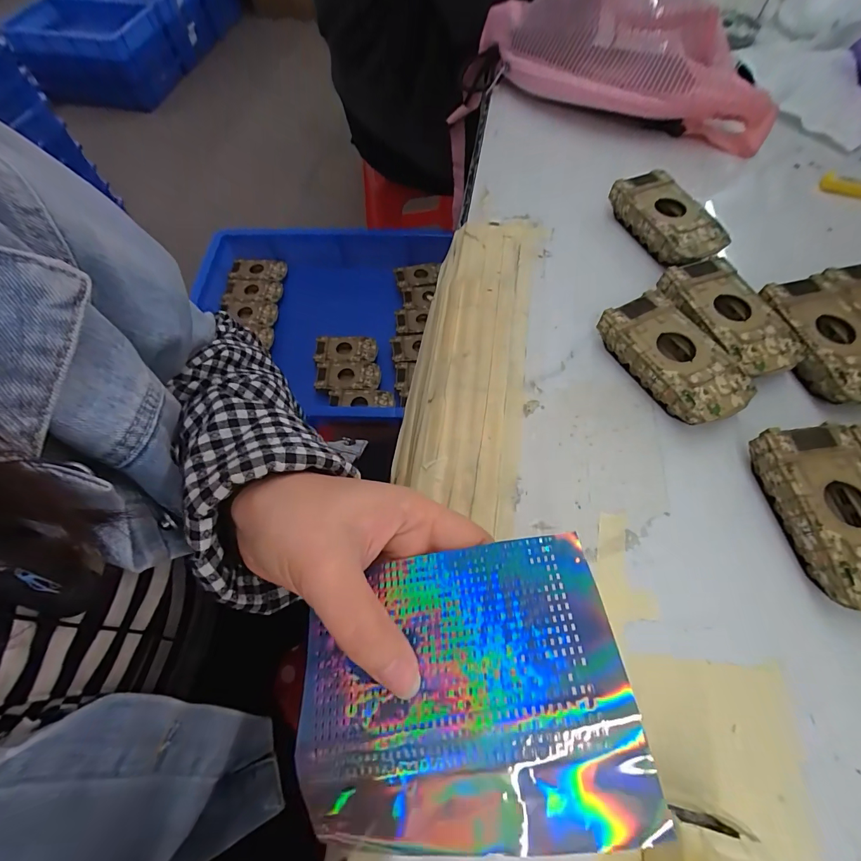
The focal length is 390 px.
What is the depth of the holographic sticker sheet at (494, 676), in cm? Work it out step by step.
Edge pixels: (294, 760), (654, 760)
Actual size ≈ 13.6 cm
Size in pixels = 654 - 294 = 360 px
Depth = focal length × actual size / size in pixels = 390 × 13.6 / 360 = 14.7 cm
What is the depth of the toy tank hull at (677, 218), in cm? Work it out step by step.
Edge pixels: (622, 178), (704, 259)
Actual size ≈ 9.4 cm
Size in pixels = √((704 - 622)² + (259 - 178)²) = 115 px
Depth = focal length × actual size / size in pixels = 390 × 9.4 / 115 = 31.9 cm
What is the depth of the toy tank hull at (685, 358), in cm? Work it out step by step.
Edge pixels: (620, 306), (730, 415)
Actual size ≈ 10.3 cm
Size in pixels = √((730 - 620)² + (415 - 306)²) = 155 px
Depth = focal length × actual size / size in pixels = 390 × 10.3 / 155 = 25.9 cm
